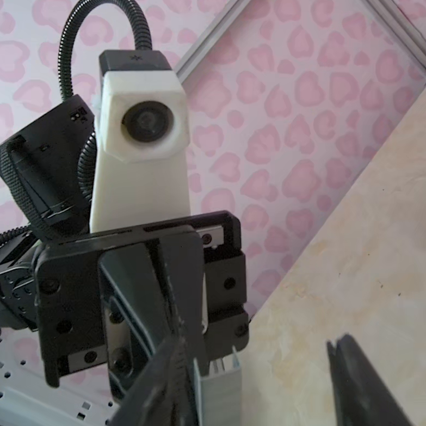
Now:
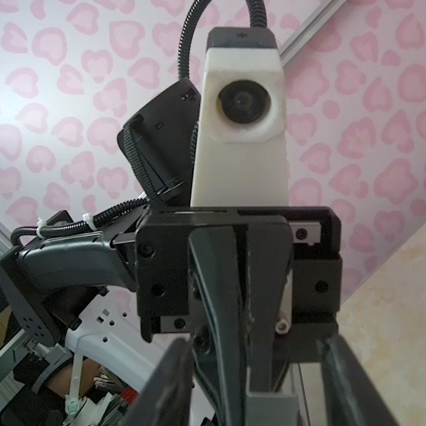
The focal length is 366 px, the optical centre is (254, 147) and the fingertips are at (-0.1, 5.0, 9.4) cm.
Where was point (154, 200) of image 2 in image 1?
[39, 227]
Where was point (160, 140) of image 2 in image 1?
[46, 163]
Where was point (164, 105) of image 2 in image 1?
[50, 126]
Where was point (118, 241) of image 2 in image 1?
out of view
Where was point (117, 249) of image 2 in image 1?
out of view
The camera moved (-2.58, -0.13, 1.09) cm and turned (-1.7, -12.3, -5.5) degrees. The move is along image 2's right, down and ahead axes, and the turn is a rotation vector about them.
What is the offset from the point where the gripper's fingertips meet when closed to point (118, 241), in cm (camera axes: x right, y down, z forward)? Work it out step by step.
Match in image 1: out of view, so can't triangulate
Depth by eye ≈ 30.9 cm
Right of the camera ≈ -11.4 cm
Down from the camera ≈ 7.5 cm
From the fingertips = (right, down, depth) − fingertips = (-11.4, 7.5, 30.9) − (-0.1, 5.0, 9.4) = (-11.3, 2.5, 21.5) cm
Would closing now pinch that exact spot? no
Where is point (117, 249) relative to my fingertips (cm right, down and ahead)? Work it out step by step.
Match in image 1: out of view, so can't triangulate
Depth by eye ≈ 31.1 cm
Right of the camera ≈ -11.6 cm
Down from the camera ≈ 8.1 cm
From the fingertips = (right, down, depth) − fingertips = (-11.6, 8.1, 31.1) − (-0.1, 5.0, 9.4) = (-11.5, 3.1, 21.7) cm
Would closing now pinch that exact spot? no
